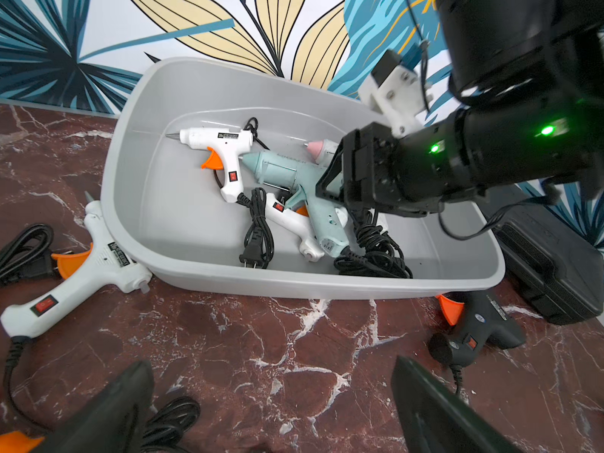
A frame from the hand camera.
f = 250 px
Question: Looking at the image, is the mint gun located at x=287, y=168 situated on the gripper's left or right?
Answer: Right, as far as I can tell.

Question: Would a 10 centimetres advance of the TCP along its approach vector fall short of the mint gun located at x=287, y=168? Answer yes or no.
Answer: Yes.

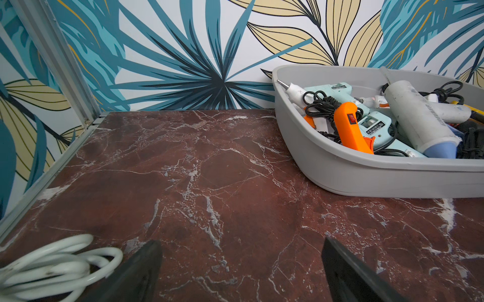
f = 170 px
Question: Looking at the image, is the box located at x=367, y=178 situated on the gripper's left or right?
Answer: Right, as far as I can tell.

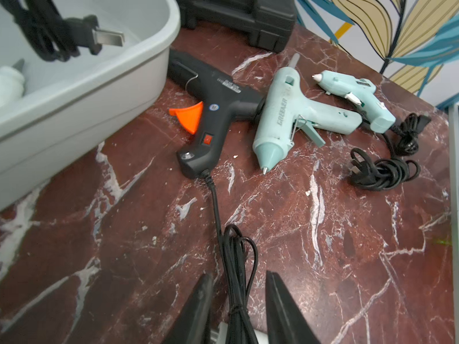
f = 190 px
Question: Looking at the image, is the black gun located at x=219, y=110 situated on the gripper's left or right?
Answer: Left, as far as I can tell.

